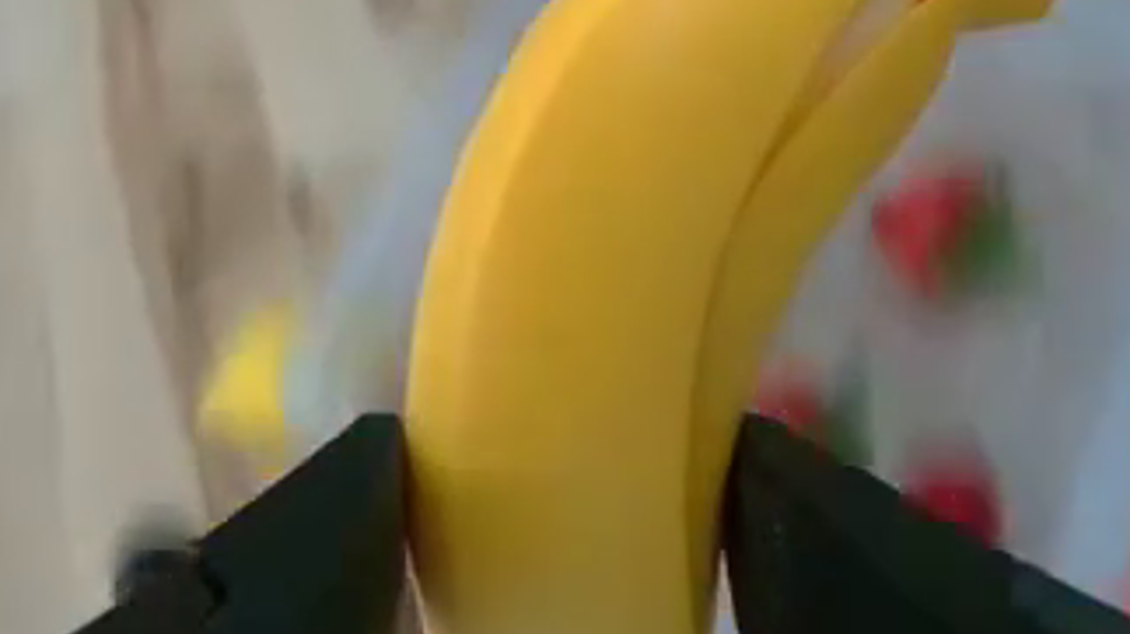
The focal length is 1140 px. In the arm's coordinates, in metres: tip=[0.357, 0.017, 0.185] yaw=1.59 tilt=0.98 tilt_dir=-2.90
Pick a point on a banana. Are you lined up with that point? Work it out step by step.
Banana: pixel (662, 292)
Where the gripper would land if it went straight down: (566, 462)
Error right in the image ≈ 0.014 m
Error up in the image ≈ 0.001 m
Image right, in the arm's axes = (cos(yaw), sin(yaw)) = (cos(1.59), sin(1.59)) = (-0.019, 1.000)
Image up, in the arm's axes = (-sin(yaw), cos(yaw)) = (-1.000, -0.019)
Move = error right × image right + error up × image up = 0.014 × (-0.019, 1.000) + 0.001 × (-1.000, -0.019) = (-0.001, 0.014) m
Goal = tip + move = (0.357, 0.017) + (-0.001, 0.014) = (0.356, 0.031) m
Distance to move = √((-0.001)² + 0.014²) = 0.014 m
Lined up (within 0.02 m)? 0.014 < 0.02, so yes
